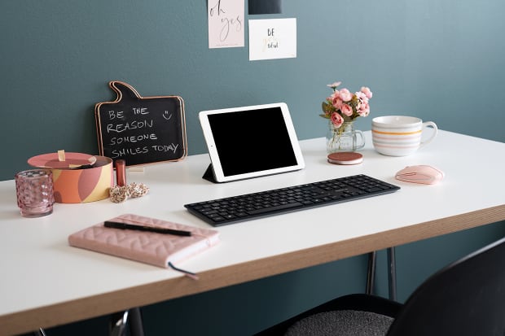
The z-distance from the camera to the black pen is 1.58 m.
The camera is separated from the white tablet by 1.93 m.
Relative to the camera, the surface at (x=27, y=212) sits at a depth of 1.70 m.
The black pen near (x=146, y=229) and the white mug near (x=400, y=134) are 0.69 m apart.
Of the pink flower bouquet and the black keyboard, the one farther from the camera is the pink flower bouquet.
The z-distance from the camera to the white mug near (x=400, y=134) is 2.02 m.
